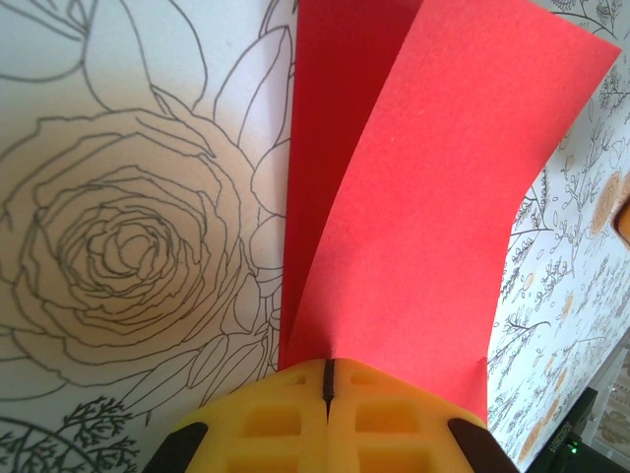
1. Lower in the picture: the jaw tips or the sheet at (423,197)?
the jaw tips
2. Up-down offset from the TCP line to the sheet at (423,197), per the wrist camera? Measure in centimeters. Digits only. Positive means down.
-3.9
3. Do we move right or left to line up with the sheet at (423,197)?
right
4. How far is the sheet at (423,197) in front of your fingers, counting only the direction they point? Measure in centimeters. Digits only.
2.0
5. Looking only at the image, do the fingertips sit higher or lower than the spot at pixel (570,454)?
higher
